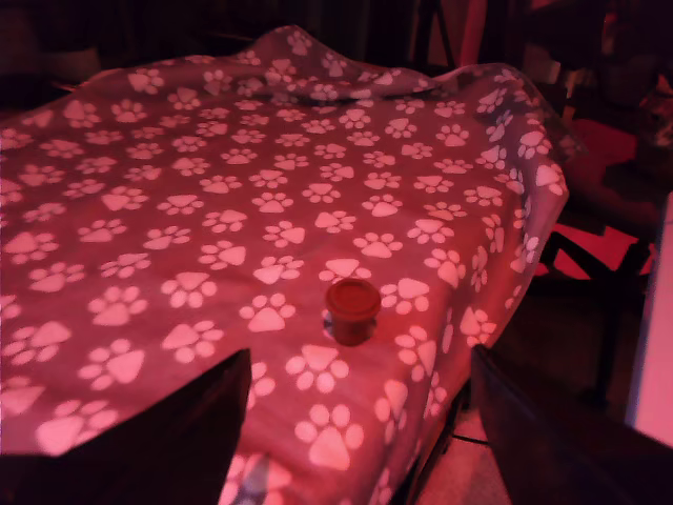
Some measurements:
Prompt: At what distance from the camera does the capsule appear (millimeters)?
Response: 249

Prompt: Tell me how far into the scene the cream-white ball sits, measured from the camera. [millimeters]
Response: Not in frame

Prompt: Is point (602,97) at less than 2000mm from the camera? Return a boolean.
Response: True

